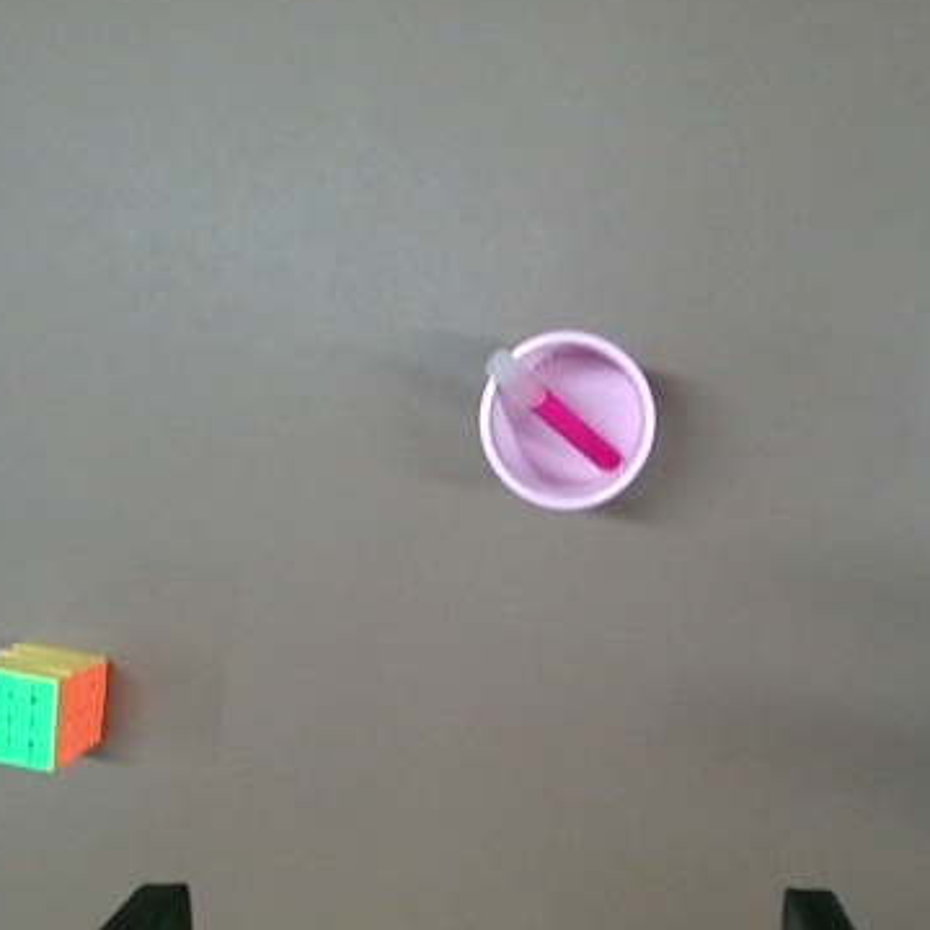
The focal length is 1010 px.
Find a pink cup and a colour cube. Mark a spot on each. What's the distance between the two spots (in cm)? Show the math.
Pink cup: pixel (546, 484), depth: about 56.7 cm
Colour cube: pixel (34, 714), depth: about 60.5 cm
Offset in the image plane: about 33.9 cm
Depth offset = 60.5 - 56.7 = 3.8 cm
Straight-line distance = sqrt(offset in the image plane^2 + depth offset^2) = sqrt(33.9^2 + 3.8^2) = 34.1 cm
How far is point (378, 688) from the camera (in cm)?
64.0
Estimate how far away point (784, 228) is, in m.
0.57
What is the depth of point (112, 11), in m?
0.58
